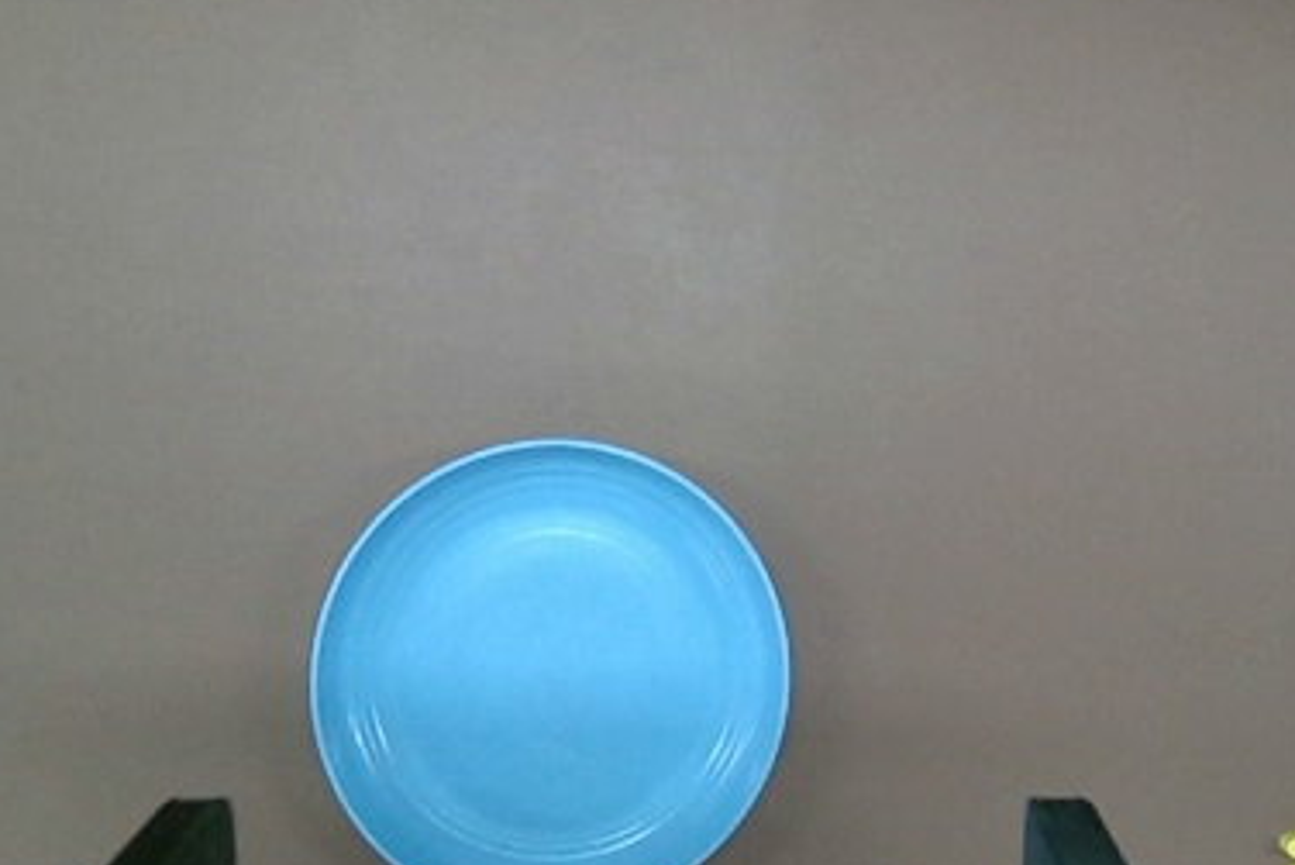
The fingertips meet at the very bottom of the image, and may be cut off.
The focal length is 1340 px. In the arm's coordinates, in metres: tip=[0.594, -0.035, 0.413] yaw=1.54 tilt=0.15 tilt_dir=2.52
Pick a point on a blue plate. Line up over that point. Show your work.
Blue plate: at (549, 666)
Spot straight below the gripper: (614, 506)
Offset right in the image ≈ -0.029 m
Offset up in the image ≈ -0.068 m
Image right, in the arm's axes = (cos(yaw), sin(yaw)) = (cos(1.54), sin(1.54)) = (0.031, 1.000)
Image up, in the arm's axes = (-sin(yaw), cos(yaw)) = (-1.000, 0.031)
Move = offset right × image right + offset up × image up = -0.029 × (0.031, 1.000) + (-0.068) × (-1.000, 0.031) = (0.067, -0.031) m
Goal = tip + move = (0.594, -0.035) + (0.067, -0.031) = (0.661, -0.066) m
Length of the move = √(0.067² + (-0.031)²) = 0.074 m
Already lined up (within 0.02 m)? 0.074 ≥ 0.02, so no
